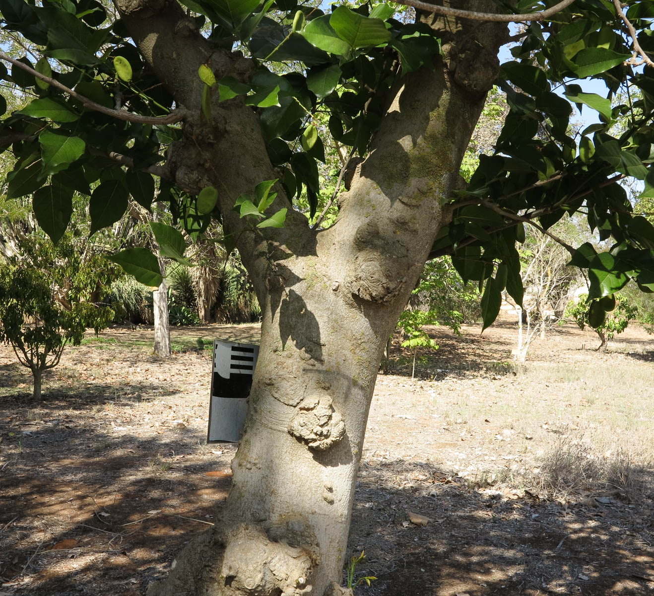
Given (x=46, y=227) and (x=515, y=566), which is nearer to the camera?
(x=46, y=227)

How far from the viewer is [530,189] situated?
4.91 ft

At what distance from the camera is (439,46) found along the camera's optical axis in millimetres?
1197

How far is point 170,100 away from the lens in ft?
5.50

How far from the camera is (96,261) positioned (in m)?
8.02

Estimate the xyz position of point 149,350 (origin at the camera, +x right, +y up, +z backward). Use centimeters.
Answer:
(-379, -113, -1235)

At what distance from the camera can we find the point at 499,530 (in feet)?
12.4

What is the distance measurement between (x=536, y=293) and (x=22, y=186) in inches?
522

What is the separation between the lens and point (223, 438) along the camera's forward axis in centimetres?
140

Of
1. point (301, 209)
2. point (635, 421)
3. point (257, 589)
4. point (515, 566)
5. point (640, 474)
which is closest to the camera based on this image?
point (257, 589)

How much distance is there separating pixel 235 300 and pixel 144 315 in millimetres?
2828

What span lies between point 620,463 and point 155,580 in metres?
4.11

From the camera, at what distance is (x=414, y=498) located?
172 inches

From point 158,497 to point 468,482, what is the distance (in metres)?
2.43

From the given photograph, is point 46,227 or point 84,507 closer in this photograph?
point 46,227

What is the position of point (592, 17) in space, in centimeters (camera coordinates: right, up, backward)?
(60, 63, -130)

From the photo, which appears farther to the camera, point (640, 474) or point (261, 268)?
point (640, 474)

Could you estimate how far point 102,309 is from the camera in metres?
7.93

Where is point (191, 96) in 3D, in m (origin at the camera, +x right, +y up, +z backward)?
(-0.31, 0.46, -1.32)

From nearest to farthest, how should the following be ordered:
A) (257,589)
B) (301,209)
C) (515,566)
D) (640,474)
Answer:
(257,589) < (515,566) < (640,474) < (301,209)

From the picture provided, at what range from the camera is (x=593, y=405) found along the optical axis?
27.5ft

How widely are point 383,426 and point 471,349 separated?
955cm

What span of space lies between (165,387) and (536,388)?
240 inches
